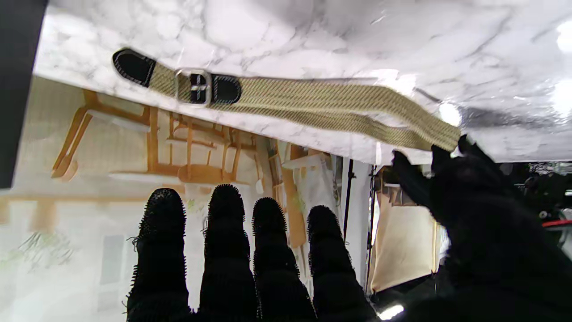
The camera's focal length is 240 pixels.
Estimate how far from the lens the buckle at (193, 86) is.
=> In camera coordinates, the buckle at (193, 86) has a depth of 11.7 inches.
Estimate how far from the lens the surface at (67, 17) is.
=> In camera coordinates, the surface at (67, 17) has a depth of 7.9 inches.
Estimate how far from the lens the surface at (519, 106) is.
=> In camera coordinates, the surface at (519, 106) has a depth of 12.1 inches.
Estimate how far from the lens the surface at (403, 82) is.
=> In camera coordinates, the surface at (403, 82) has a depth of 10.8 inches.
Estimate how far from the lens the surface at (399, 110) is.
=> In camera coordinates, the surface at (399, 110) has a depth of 11.3 inches.
